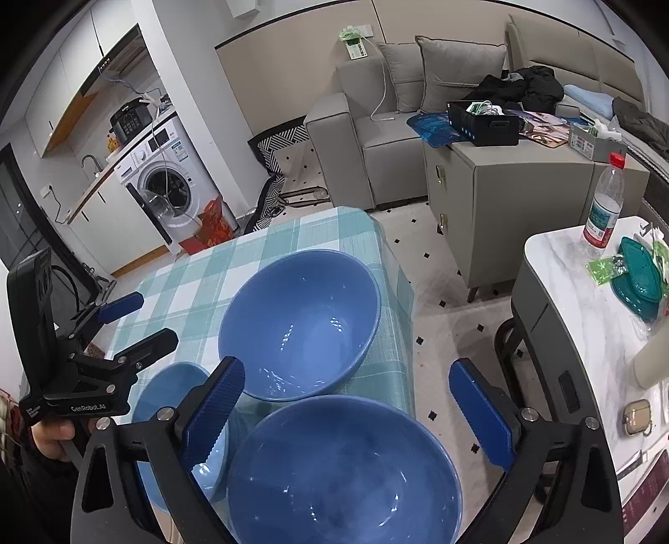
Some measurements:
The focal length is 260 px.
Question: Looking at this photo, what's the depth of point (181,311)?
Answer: ~16.4 inches

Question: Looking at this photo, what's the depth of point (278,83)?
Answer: ~46.3 inches

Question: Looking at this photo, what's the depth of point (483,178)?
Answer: ~15.7 inches

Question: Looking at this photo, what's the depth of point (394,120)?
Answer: ~41.0 inches

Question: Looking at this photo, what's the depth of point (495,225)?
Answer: ~18.9 inches

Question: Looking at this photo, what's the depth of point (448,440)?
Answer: ~20.5 inches

